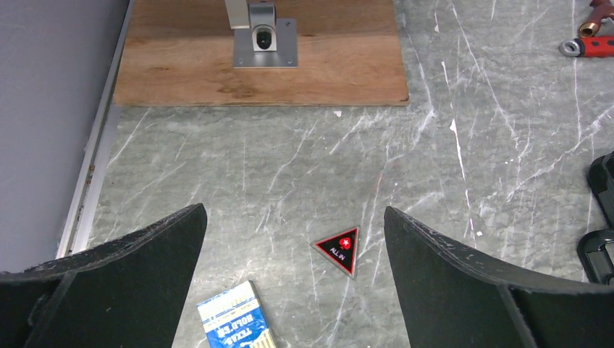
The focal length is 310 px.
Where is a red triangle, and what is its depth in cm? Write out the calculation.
Location: (337, 246)
Opposite edges: (314, 248), (356, 252)
Size in pixels = √((356 - 314)² + (252 - 248)²) = 42 px
Real size ≈ 5.4 cm
Depth = focal length × real size / size in pixels = 310 × 5.4 / 42 = 39.9 cm
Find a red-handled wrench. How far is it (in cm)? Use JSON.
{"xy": [595, 46], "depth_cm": 52.7}
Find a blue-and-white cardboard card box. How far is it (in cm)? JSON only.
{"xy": [235, 325], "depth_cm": 34.9}
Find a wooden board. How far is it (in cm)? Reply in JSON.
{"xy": [177, 72], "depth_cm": 47.2}
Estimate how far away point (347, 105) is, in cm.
47.6
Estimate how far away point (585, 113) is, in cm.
49.5
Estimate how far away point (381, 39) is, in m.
0.514
